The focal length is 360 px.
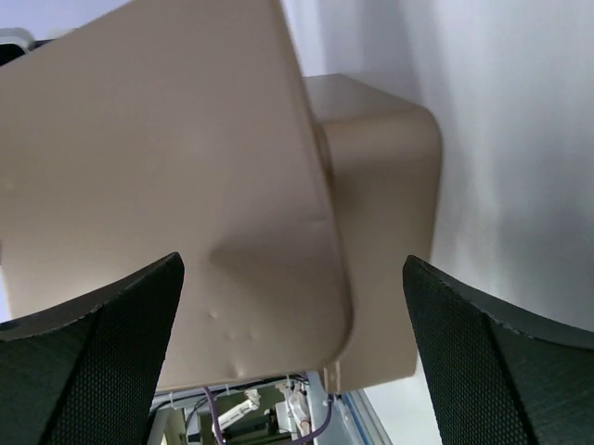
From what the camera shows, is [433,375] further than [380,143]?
No

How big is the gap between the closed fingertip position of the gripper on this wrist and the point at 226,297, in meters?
0.031

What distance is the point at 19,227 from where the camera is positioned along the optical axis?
0.186m

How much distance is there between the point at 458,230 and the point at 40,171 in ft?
0.660

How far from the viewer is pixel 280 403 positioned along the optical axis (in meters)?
1.462

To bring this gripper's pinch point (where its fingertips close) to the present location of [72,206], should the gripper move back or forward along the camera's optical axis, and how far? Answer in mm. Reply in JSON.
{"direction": "forward", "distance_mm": 25}

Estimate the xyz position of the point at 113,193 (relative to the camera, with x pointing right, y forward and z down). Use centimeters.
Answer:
(-8.5, 16.6, -1.3)

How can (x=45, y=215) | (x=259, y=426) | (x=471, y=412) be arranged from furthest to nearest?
1. (x=259, y=426)
2. (x=45, y=215)
3. (x=471, y=412)

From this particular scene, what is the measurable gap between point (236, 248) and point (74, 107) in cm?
10.4

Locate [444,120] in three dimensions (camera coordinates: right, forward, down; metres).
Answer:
(0.063, 0.156, -0.044)

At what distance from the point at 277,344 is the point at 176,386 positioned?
0.056m

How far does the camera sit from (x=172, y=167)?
0.157 meters

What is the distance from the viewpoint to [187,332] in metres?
0.161

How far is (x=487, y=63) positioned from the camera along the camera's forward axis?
0.411 feet

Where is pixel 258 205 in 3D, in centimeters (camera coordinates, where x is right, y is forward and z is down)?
(-1.6, 14.7, -0.7)

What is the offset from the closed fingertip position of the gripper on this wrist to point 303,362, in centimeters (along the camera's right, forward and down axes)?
(0.5, 0.2, 4.1)

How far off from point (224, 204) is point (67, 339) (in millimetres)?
83

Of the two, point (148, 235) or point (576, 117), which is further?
point (148, 235)

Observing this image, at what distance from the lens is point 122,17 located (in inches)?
6.20

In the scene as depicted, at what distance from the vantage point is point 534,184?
0.113 metres

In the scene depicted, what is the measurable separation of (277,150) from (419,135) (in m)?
0.061

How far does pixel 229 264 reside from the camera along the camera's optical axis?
0.152 m

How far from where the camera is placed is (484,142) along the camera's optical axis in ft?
0.439

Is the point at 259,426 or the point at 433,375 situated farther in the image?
the point at 259,426

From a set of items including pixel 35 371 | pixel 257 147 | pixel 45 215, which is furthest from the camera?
pixel 45 215

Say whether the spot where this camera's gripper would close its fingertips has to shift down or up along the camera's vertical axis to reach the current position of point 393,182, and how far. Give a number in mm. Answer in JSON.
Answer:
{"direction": "up", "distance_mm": 36}
